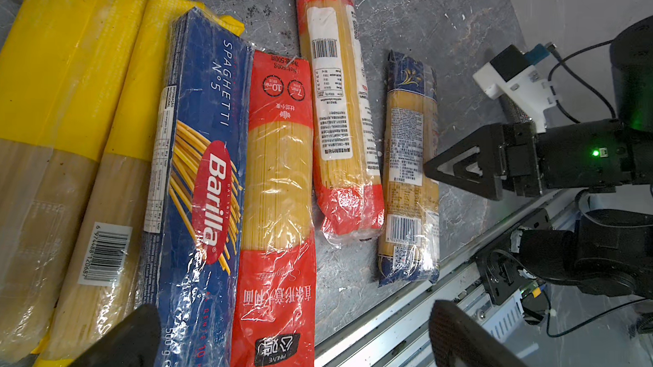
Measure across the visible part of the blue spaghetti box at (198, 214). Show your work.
Actual size ≈ 6.8 cm
Edges: (147, 210), (241, 219)
Apparent size = √((241 − 147)² + (219 − 210)²) = 94 px
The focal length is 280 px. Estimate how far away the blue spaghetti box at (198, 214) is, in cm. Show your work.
Depth = focal length × actual size / apparent size = 280 × 6.8 / 94 = 20.3 cm
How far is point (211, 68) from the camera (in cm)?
21.4
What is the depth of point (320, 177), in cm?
28.9
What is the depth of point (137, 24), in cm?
23.4
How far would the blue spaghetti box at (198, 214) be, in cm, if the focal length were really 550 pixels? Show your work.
Depth = focal length × actual size / apparent size = 550 × 6.8 / 94 = 39.8 cm
